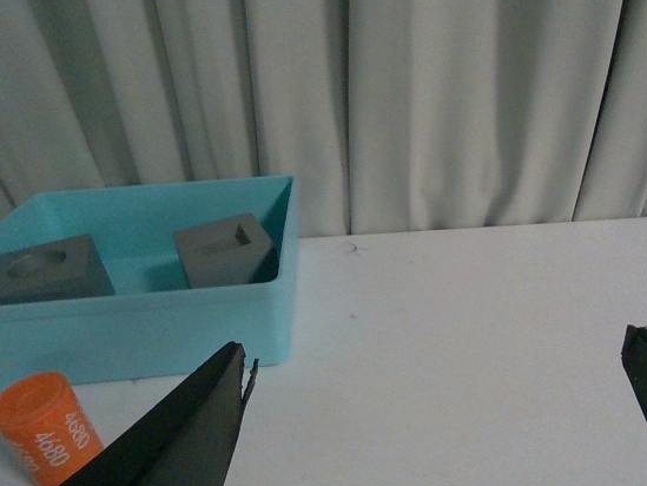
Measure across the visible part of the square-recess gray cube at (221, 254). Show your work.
Actual span: about 8.7 cm
Edges: (183, 265), (271, 242)
Apparent span = sqrt((271 - 183)^2 + (265 - 242)^2) = 91 px
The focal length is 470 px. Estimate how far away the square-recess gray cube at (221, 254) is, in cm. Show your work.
Distance = focal length * actual span / apparent span = 470 * 8.7 / 91 = 44.9 cm
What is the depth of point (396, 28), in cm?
50.1
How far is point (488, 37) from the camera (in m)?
0.535
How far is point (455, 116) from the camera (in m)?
0.585
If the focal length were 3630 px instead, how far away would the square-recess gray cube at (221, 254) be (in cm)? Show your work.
Distance = focal length * actual span / apparent span = 3630 * 8.7 / 91 = 347.0 cm
